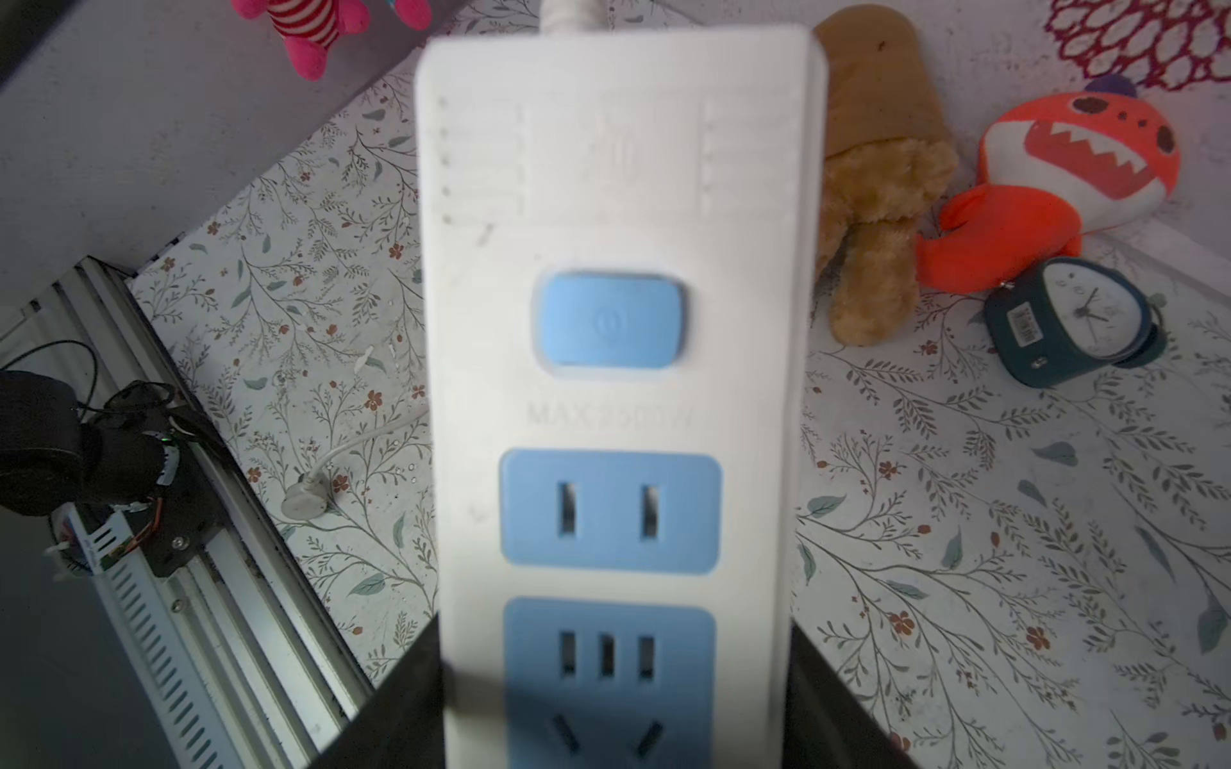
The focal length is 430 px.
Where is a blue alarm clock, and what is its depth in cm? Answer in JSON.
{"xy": [1071, 318], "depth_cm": 33.0}
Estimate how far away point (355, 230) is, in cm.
50.6
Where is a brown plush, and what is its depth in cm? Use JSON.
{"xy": [891, 158], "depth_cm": 33.7}
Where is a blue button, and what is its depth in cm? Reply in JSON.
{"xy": [609, 318], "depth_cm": 5.7}
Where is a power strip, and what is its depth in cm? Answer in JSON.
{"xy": [622, 158], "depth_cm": 5.6}
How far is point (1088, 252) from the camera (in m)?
0.40
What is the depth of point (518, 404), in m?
0.06
